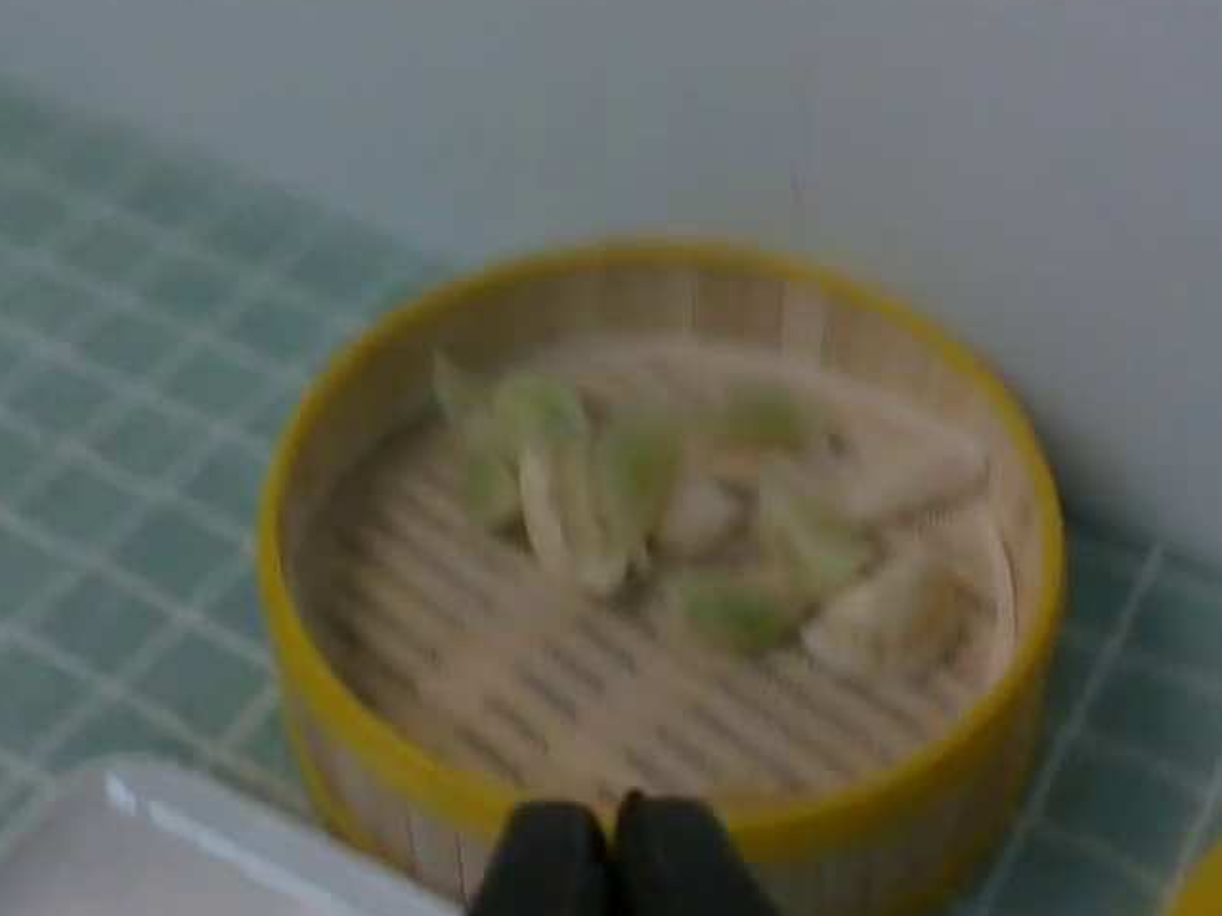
The width of the basket at (484, 691) is 0.250 m.
The basket at (484, 691) appears at a camera distance of 0.564 m.
